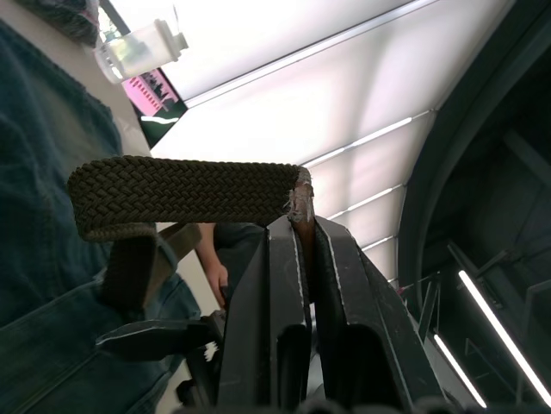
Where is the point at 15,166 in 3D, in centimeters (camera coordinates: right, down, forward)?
(-17.3, -2.6, 22.5)

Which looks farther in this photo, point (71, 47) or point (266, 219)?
point (71, 47)

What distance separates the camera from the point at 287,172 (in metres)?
0.138

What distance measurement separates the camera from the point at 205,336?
0.757ft

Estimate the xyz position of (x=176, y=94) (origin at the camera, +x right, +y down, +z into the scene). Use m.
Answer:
(-0.347, -0.390, 1.194)

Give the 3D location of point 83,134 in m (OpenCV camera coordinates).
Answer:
(-0.227, -0.084, 0.400)

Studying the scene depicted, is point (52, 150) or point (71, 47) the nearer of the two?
point (52, 150)

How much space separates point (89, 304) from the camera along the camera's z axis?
0.239 meters

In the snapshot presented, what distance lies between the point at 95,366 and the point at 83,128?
0.983 feet

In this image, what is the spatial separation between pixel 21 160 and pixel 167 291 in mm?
228

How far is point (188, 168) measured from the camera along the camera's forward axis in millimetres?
134

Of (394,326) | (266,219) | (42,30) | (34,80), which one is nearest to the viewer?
(394,326)

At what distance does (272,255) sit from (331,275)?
13mm

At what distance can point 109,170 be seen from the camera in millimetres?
129

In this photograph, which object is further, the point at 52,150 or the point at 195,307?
the point at 195,307

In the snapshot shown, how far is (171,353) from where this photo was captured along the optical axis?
0.764 feet

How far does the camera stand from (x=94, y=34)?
0.523 metres

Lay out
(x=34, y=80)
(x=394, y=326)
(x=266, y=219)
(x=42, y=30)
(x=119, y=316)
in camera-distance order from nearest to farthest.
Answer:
(x=394, y=326), (x=266, y=219), (x=119, y=316), (x=34, y=80), (x=42, y=30)

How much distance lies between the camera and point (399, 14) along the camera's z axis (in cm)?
152.6

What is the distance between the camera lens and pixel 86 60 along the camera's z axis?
537 millimetres

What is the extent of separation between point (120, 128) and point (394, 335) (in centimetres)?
59.5

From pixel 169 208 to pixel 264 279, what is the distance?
0.242 feet

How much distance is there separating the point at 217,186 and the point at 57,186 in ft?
0.717
